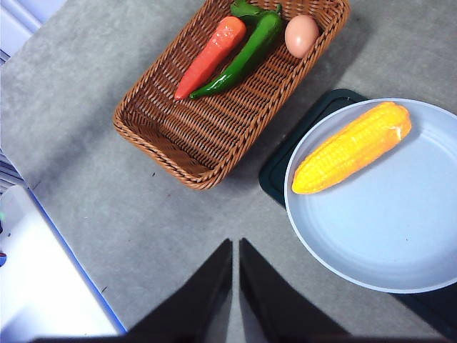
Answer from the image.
After rotating the frame by 180°, which direction from the corn, right or left, would you look to find the green pepper at (268,26)?
Right.

As a shutter curtain closes across the frame starting from the left, which is hidden last, the green pepper at (268,26) or the corn?
The corn.

If a hand at the photo's centre retreats from the smooth matt blue plate at (381,228), does it go right or left?
Left.

Could the gripper sweep through the whole right half of the photo and hit the smooth matt blue plate at (381,228)?
Yes.

If this image were a map with north pointing down, which of the green pepper at (268,26) or the corn would lie further north?
The corn.

